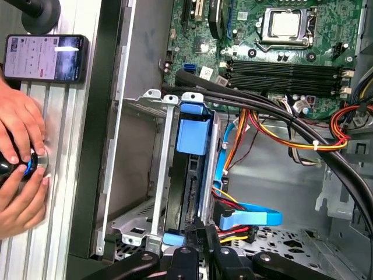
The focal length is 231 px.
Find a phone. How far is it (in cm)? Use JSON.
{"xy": [44, 57], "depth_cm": 38.9}
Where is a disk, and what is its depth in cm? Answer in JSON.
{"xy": [189, 175], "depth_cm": 18.7}
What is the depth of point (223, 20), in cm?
27.9
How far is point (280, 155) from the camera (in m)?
0.318
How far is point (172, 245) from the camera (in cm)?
18.3
